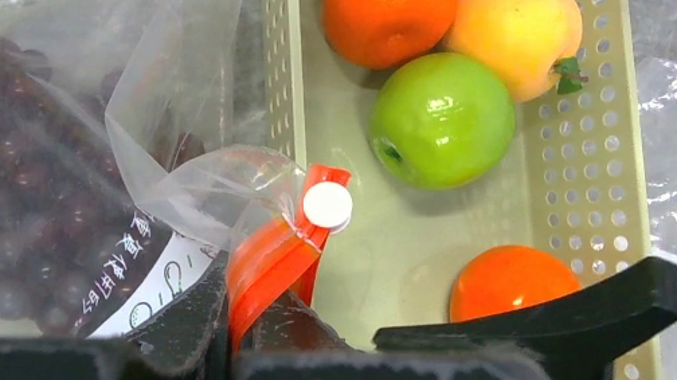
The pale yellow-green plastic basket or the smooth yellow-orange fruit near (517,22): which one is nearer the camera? the smooth yellow-orange fruit
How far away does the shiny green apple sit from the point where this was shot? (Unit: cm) approx. 27.8 cm
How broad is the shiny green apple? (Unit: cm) approx. 7.8 cm
